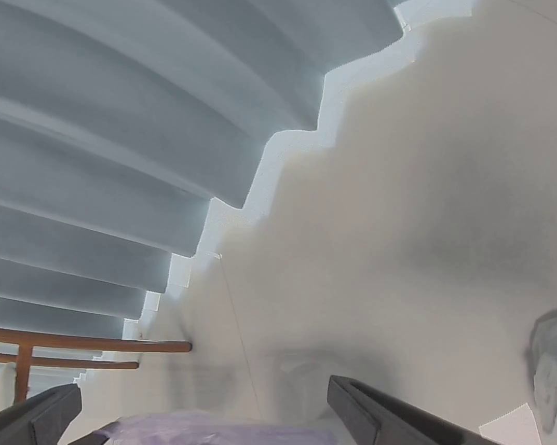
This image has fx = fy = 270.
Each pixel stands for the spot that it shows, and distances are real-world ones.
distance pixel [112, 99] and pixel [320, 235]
Estimated: 39.9 centimeters.
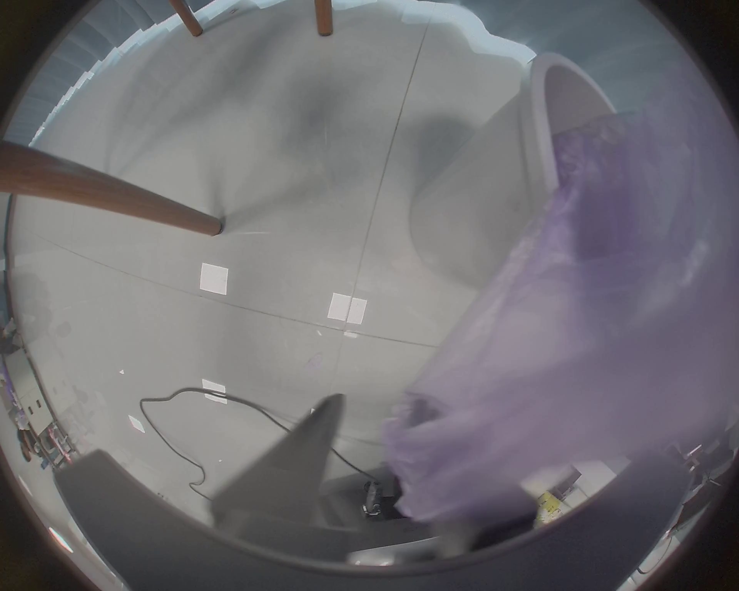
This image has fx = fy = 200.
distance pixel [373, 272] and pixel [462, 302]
Estimated: 17.0 centimeters.
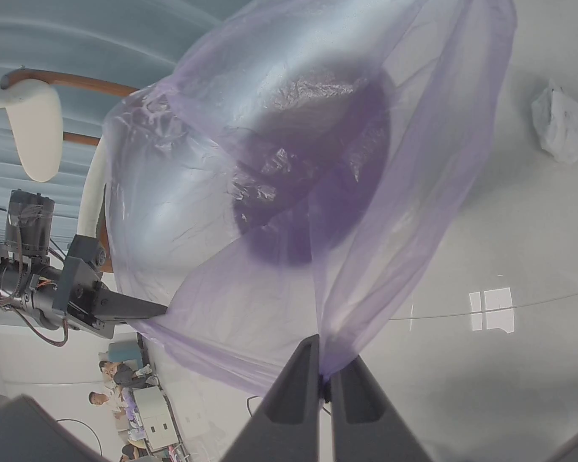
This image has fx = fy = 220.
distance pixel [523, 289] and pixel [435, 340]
Estimated: 15.6 centimeters.
